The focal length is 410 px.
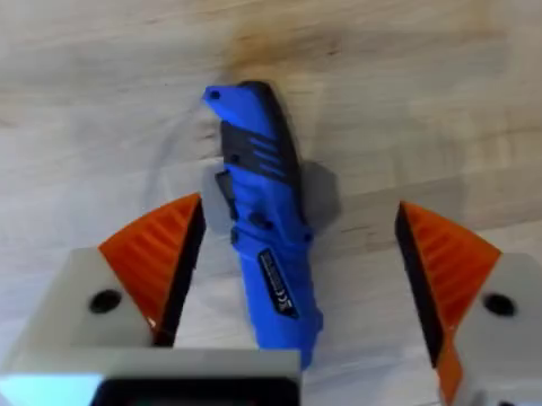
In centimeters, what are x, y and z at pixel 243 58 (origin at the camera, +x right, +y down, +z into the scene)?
(-1.9, -10.1, 28.7)

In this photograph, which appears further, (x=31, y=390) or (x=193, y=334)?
(x=193, y=334)

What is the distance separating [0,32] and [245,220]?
0.206 metres

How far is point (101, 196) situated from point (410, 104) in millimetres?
232

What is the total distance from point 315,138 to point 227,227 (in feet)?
0.301

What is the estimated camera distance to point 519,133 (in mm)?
299

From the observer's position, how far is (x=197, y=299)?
1.035 feet

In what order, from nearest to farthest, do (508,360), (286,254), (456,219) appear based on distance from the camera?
(508,360), (286,254), (456,219)

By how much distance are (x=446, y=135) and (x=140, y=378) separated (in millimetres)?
265

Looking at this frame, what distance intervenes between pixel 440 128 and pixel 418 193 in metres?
0.051

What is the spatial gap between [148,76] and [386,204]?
0.194 meters

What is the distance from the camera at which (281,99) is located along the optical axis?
292 millimetres

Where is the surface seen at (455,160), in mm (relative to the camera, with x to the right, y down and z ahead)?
(138, -32, 302)

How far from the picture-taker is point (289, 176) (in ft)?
0.874

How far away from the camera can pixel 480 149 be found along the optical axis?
30.0 cm

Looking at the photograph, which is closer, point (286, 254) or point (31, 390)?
point (31, 390)

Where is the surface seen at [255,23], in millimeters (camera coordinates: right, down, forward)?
(-10, -124, 283)

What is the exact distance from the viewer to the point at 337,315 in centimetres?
32.0

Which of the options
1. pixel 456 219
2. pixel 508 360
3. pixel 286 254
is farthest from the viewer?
pixel 456 219

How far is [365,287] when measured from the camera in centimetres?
31.7

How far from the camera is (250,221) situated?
0.873 ft

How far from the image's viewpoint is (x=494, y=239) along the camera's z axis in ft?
1.027

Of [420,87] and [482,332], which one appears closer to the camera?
[482,332]
